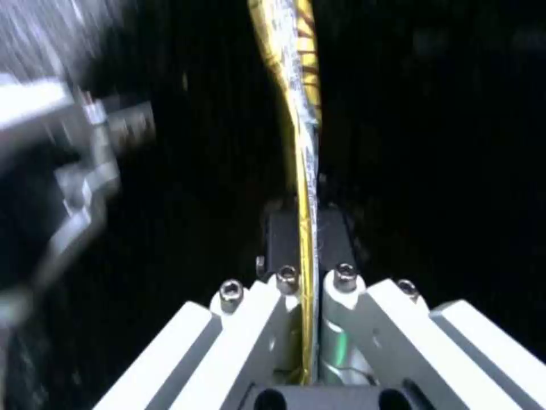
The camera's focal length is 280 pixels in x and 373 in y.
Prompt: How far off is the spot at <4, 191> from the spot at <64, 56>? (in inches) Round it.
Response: Approx. 15 in

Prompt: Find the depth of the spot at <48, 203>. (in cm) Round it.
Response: Approx. 12 cm

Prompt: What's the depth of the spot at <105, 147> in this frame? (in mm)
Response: Approx. 136 mm

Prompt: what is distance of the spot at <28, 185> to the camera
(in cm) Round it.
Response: Approx. 12 cm

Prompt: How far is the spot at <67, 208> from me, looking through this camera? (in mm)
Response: Approx. 132 mm

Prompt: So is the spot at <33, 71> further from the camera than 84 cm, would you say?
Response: No

